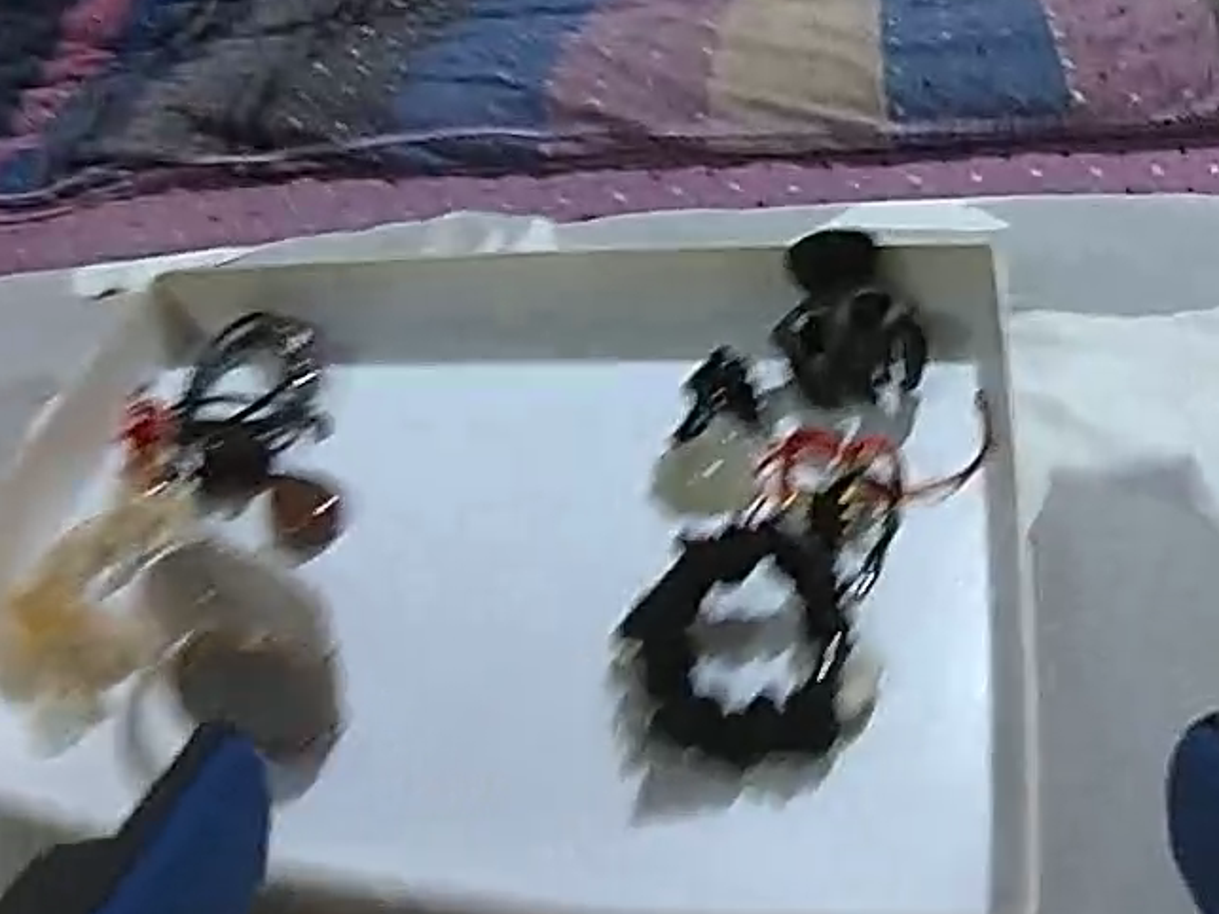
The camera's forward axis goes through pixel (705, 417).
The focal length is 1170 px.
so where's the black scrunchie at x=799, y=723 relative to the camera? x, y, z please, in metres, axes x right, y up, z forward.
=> 0.021, -0.081, 0.278
